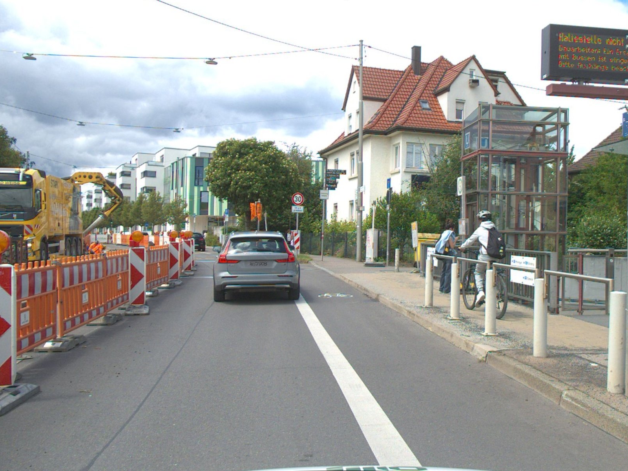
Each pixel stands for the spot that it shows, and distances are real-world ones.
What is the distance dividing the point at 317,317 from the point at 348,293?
4.09m

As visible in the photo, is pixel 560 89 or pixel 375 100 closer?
pixel 560 89

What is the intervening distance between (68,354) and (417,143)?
32531 millimetres

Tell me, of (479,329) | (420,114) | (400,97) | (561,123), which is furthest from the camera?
(400,97)

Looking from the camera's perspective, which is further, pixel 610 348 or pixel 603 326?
pixel 603 326

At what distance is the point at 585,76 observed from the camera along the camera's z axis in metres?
6.85

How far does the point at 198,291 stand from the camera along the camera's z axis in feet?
52.0

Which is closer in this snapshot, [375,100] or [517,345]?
[517,345]

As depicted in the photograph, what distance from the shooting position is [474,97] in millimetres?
39556

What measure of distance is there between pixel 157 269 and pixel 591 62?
11757 millimetres

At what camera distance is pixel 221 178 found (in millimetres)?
40319

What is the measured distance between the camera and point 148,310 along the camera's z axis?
38.3 ft

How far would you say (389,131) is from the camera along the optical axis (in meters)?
38.6

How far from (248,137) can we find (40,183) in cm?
1925

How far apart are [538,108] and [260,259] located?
11601 mm

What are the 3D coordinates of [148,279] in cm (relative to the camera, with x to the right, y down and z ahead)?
(-374, 95, 1456)

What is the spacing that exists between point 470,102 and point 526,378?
116 ft

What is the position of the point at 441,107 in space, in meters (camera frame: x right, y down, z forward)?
(8.08, -7.74, 39.83)

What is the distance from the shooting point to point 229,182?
40.7 m

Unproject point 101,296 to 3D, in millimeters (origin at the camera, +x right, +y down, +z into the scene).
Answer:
(-3377, 921, 10291)

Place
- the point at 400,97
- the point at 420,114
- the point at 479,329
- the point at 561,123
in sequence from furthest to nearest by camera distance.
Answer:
the point at 400,97 > the point at 420,114 > the point at 561,123 > the point at 479,329

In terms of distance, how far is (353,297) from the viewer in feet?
45.8

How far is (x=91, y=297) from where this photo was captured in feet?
31.9
